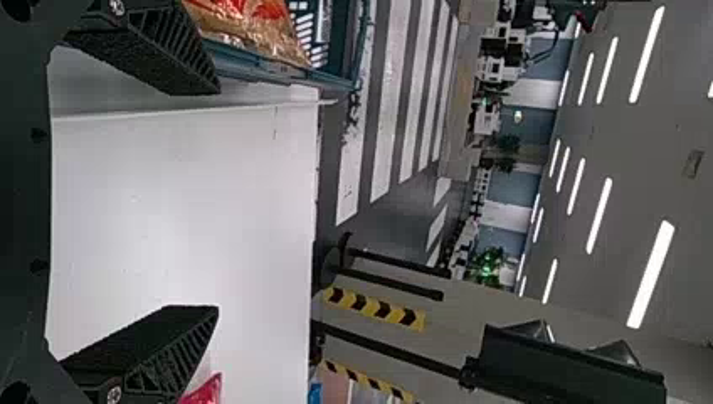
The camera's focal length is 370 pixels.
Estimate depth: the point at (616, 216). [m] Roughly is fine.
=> Roughly 4.96 m.
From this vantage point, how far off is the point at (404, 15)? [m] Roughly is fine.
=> About 3.31 m from the camera.
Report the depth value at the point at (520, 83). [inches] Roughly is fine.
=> Approximately 531 in.
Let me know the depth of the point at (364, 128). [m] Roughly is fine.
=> It's roughly 2.95 m from the lens.
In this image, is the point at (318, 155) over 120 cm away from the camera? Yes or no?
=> Yes.
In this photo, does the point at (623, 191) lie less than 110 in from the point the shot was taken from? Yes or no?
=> No.
